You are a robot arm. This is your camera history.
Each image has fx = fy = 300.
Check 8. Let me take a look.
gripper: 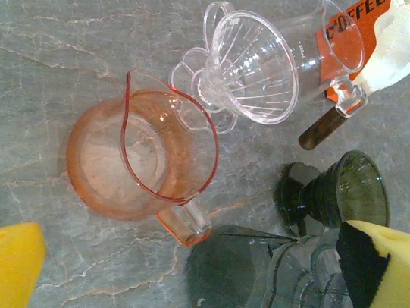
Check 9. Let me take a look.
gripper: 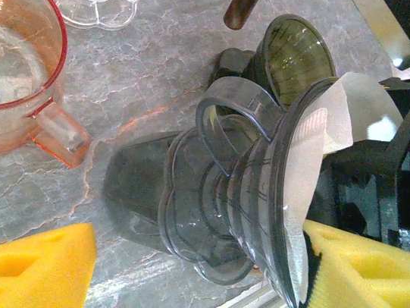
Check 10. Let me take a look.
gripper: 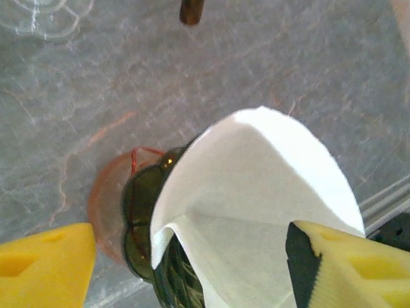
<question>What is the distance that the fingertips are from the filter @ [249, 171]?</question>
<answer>0.083 m</answer>
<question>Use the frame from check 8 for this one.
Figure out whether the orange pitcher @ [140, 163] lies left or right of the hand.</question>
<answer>Left</answer>
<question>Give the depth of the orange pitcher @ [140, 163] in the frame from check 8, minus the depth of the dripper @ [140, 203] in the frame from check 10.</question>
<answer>0.082 m</answer>
